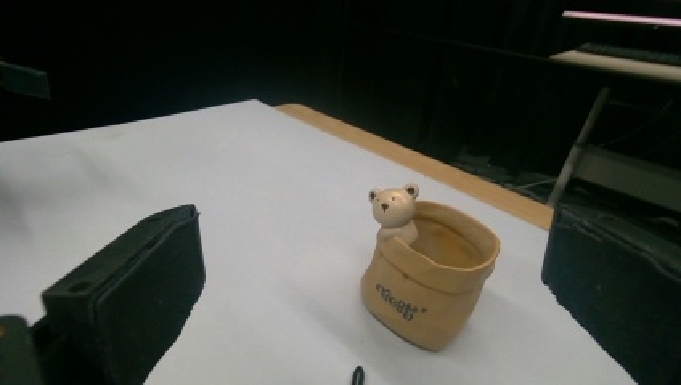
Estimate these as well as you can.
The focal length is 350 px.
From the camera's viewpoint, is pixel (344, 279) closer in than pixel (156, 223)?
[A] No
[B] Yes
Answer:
A
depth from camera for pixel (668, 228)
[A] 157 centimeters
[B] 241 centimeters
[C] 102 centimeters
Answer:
A
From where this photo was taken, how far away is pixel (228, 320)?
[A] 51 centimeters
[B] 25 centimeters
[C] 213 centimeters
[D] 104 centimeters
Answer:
B
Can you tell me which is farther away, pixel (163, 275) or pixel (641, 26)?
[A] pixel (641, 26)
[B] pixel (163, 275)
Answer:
A
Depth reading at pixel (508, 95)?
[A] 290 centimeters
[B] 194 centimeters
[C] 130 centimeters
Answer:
B
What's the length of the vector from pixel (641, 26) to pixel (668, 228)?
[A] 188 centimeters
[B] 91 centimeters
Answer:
B
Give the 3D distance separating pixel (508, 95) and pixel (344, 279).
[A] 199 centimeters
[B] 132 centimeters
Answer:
A
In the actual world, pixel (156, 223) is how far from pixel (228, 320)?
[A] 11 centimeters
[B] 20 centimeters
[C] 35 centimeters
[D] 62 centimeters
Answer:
B
